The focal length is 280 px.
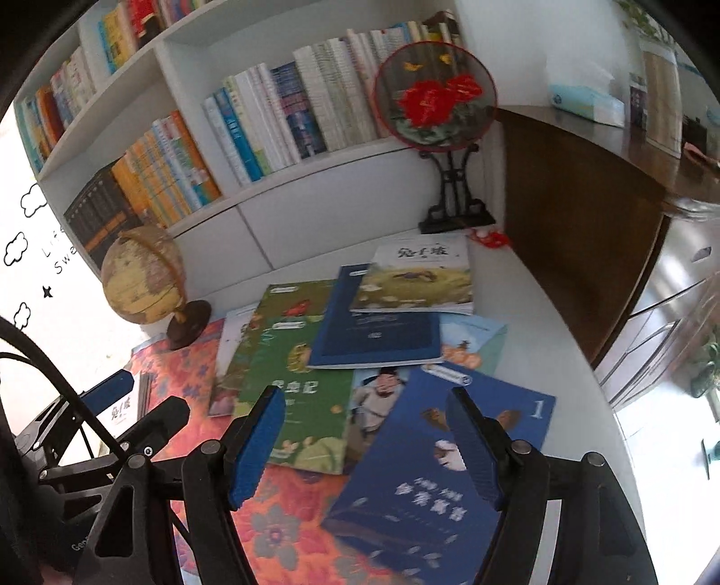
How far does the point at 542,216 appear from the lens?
35.7 cm

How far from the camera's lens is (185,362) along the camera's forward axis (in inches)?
17.22

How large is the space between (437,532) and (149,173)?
745 mm

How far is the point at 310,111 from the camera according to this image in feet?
1.294

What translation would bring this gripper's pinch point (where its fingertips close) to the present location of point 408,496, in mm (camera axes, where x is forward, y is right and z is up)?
(91, 41, -131)

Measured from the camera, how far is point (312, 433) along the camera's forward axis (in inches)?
11.25

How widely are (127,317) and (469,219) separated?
67.3 cm

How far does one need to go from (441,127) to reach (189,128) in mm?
449

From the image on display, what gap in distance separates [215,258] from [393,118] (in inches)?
17.76

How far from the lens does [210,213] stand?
455 mm

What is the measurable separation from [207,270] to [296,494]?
50.2cm

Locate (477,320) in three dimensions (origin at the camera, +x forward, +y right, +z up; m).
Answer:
(0.331, 0.144, -0.002)

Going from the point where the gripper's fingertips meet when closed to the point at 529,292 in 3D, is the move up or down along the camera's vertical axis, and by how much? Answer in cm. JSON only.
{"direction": "up", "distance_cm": 7.6}

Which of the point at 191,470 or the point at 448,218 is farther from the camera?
the point at 448,218

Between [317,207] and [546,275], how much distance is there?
424mm

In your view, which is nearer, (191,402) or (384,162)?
(191,402)

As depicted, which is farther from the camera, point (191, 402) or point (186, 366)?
point (186, 366)

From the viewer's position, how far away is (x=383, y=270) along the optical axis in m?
0.440

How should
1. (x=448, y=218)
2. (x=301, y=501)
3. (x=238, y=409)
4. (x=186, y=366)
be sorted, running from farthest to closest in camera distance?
(x=448, y=218)
(x=186, y=366)
(x=238, y=409)
(x=301, y=501)

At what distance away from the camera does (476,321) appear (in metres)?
0.330

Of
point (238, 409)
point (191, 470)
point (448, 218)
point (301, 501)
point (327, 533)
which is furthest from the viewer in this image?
point (448, 218)

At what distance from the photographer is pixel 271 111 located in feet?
1.225

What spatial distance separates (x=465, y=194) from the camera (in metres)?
0.460

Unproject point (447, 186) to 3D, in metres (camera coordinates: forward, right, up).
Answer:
(0.452, 0.154, 0.242)

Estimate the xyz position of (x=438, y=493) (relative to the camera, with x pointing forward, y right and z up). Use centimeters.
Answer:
(21.5, 7.0, -16.4)

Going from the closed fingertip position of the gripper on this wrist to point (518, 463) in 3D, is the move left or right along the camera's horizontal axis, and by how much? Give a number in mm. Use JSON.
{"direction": "right", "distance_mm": 43}

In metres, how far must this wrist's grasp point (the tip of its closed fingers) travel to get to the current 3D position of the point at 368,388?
0.187
